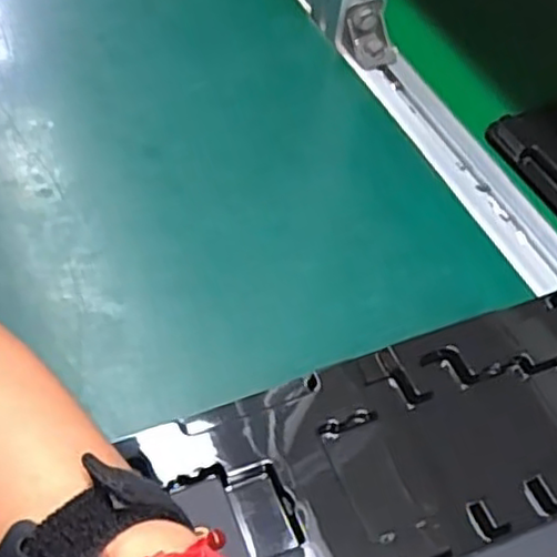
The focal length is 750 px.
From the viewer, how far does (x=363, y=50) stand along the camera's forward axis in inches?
21.34

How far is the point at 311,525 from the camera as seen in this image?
0.983ft

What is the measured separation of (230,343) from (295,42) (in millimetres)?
257

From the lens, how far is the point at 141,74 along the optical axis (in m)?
0.52

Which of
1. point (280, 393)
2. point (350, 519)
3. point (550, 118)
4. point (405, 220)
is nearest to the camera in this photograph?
point (350, 519)

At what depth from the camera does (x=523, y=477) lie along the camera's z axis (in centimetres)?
32.0

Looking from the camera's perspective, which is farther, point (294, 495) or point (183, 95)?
point (183, 95)

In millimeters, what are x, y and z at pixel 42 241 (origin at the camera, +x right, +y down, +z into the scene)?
(-137, -22, 425)

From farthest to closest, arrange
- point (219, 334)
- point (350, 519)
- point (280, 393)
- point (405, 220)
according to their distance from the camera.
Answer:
point (405, 220), point (219, 334), point (280, 393), point (350, 519)

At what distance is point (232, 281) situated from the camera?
16.86 inches

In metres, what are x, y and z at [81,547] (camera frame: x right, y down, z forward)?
(-0.054, 0.073, 0.203)

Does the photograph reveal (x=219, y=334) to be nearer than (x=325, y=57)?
Yes

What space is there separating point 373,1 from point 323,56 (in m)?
0.05

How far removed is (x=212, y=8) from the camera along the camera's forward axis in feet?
1.84

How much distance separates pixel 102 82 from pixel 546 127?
0.30 metres

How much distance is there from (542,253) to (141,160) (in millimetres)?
253

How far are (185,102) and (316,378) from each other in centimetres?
24.9

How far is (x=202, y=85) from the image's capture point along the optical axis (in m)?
0.51

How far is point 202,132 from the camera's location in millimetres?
487

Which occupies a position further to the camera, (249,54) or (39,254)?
(249,54)

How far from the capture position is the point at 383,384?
1.120 feet

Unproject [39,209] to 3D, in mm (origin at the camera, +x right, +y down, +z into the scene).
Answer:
(-144, -42, 439)

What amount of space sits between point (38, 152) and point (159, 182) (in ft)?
0.26
